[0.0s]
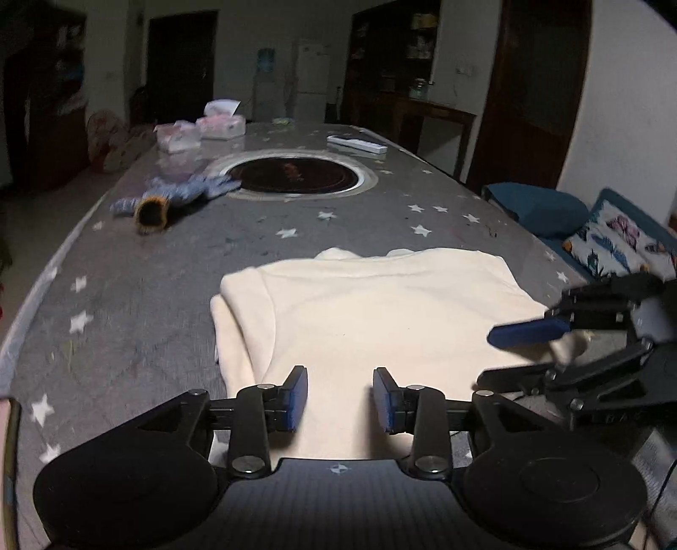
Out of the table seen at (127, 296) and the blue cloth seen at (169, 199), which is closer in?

The nearer one is the table.

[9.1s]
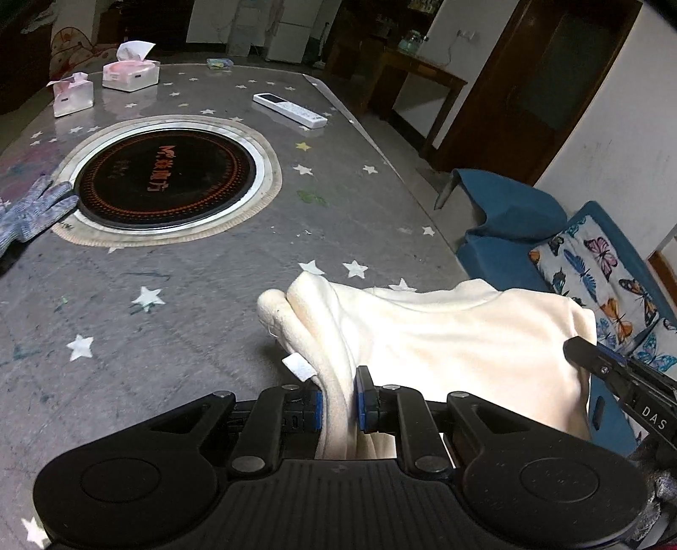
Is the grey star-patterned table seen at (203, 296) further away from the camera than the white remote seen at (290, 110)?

no

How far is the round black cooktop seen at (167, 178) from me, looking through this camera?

It's roughly 304 mm from the lens.

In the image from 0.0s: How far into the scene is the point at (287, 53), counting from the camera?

Roughly 3557 mm from the viewpoint.

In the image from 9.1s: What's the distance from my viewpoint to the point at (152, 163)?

Estimated at 314 mm.

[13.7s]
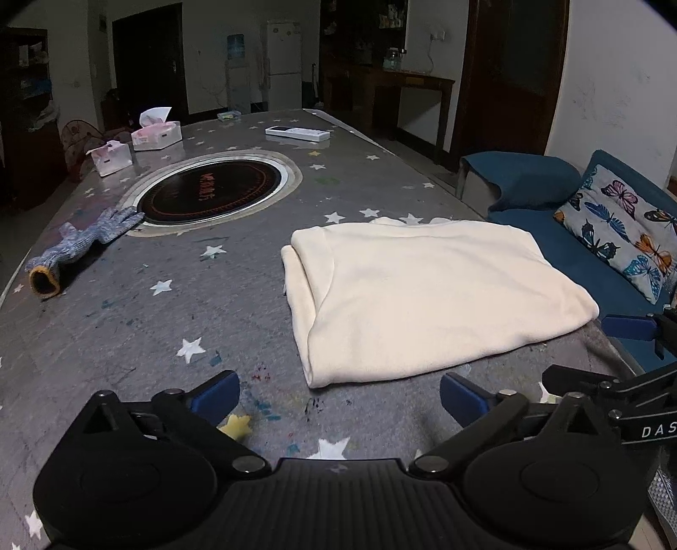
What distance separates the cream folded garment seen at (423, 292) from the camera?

About 236 mm.

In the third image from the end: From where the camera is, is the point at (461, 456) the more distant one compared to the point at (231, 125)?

no

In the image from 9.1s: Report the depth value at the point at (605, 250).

1028 mm from the camera.

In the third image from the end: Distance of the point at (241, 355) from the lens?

Estimated at 187 mm.

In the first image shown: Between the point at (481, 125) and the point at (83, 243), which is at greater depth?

The point at (481, 125), by depth.

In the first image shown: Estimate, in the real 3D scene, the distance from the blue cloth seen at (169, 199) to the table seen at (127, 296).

~129 mm

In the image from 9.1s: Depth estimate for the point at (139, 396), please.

About 166 mm from the camera.

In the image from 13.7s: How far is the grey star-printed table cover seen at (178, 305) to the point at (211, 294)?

I get 32 mm.

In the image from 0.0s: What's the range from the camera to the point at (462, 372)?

It's about 189 mm away.

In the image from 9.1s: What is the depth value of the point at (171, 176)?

Its depth is about 309 mm.

